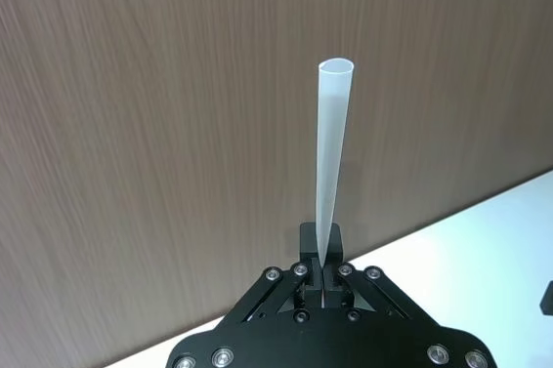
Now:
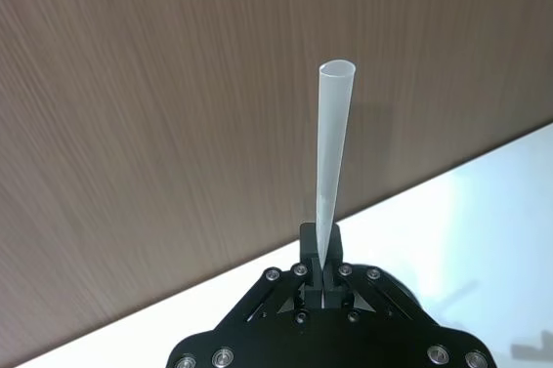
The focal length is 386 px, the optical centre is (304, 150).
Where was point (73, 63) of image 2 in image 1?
[82, 125]
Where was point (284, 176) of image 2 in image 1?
[262, 232]
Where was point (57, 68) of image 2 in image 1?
[67, 128]
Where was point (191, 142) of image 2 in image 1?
[179, 198]
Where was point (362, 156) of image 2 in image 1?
[335, 216]
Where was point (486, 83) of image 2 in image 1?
[446, 153]
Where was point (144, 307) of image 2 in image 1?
[113, 362]
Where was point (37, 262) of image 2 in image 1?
[14, 311]
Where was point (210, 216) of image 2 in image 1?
[189, 269]
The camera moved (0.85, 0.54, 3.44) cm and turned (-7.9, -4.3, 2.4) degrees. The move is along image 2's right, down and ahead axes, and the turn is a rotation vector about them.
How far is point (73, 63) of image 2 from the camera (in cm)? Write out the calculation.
Match in image 1: (82, 125)
Lens distortion: small
Corrected for the turn = (82, 125) rotated by (7.9, 4.3, -2.4) degrees = (114, 81)
Shift in x = 114 - 73 = 41 px
Pixels from centre = 114 - 304 = -190 px
Depth = (focal length · move right - pixels from centre · move ahead) / shift = (386 · 0.85 - (-190) · 3.44) / 41 = (328.1 - (-653.6)) / 41 = 981.7 / 41 = 23.9 cm
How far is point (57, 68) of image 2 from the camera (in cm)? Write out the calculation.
Match in image 1: (67, 128)
Lens distortion: small
Corrected for the turn = (67, 128) rotated by (7.9, 4.3, -2.4) degrees = (100, 85)
Shift in x = 100 - 57 = 43 px
Pixels from centre = 100 - 304 = -204 px
Depth = (focal length · move right - pixels from centre · move ahead) / shift = (386 · 0.85 - (-204) · 3.44) / 43 = (328.1 - (-701.76)) / 43 = 1029.86 / 43 = 24.0 cm
